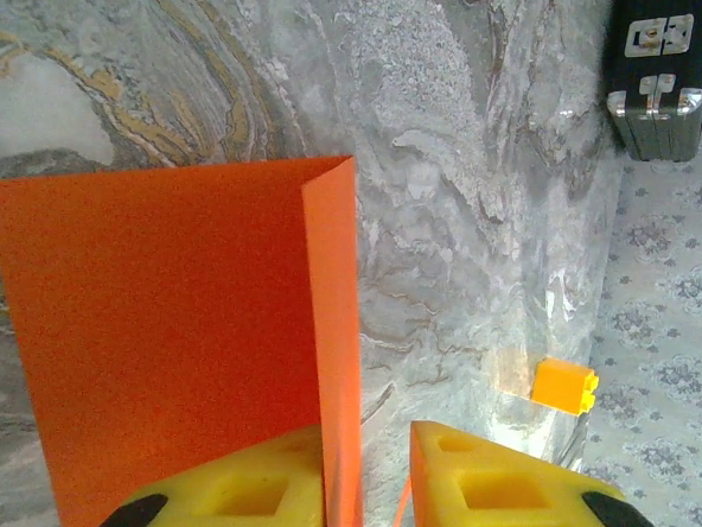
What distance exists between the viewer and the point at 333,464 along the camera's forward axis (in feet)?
0.26

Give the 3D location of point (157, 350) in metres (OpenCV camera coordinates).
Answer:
(-0.040, 0.018, 0.096)

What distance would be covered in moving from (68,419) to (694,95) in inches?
16.33

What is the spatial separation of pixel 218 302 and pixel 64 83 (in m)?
0.05

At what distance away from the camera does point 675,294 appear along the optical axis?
564mm

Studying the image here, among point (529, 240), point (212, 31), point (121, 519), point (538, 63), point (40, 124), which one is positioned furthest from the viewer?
point (529, 240)

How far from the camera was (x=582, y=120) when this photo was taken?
35.6 cm

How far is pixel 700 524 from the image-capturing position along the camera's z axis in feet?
1.84

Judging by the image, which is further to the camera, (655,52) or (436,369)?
(655,52)

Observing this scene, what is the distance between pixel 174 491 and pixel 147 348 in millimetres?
38

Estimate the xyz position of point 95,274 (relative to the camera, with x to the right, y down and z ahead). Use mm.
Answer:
(-48, 2, 89)

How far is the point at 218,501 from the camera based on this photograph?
0.218 ft

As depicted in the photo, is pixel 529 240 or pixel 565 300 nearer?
pixel 529 240

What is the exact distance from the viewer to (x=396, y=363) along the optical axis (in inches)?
7.70

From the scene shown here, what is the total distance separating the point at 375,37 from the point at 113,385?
0.12 metres

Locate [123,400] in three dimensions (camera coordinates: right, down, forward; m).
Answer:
(-0.047, 0.028, 0.096)

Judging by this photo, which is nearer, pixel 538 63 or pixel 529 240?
pixel 538 63

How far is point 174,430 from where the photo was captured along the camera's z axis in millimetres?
102

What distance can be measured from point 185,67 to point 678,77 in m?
0.37

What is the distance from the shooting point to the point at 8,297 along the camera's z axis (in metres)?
0.08

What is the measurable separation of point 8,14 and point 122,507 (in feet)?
0.26

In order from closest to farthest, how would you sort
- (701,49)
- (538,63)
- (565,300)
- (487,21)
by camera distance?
(487,21) < (538,63) < (701,49) < (565,300)

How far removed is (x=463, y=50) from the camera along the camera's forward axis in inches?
7.67
